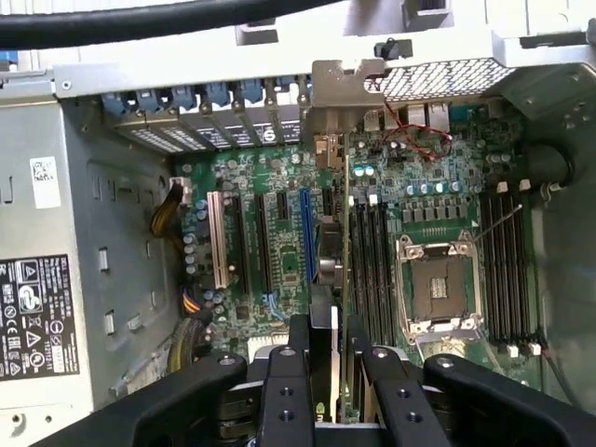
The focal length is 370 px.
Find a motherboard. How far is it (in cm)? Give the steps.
Location: (443, 281)
Edge pixels: (185, 262), (530, 244)
Size in the image = √((530 − 185)² + (262 − 244)²) = 345 px
Actual size ≈ 31.7 cm
Distance = focal length × actual size ÷ size in the image = 370 × 31.7 ÷ 345 = 34.0 cm
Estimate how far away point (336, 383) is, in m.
0.133
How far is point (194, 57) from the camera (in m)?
0.183
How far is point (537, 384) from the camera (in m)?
0.338
